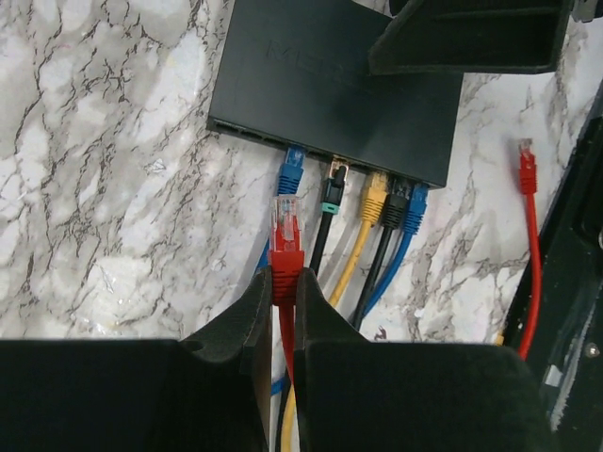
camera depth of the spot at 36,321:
20 cm.
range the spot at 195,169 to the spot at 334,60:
11 cm.
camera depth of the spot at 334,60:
23 cm.
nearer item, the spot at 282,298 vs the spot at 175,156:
The spot at 282,298.
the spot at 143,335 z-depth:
21 cm.
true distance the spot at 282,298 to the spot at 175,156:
13 cm.
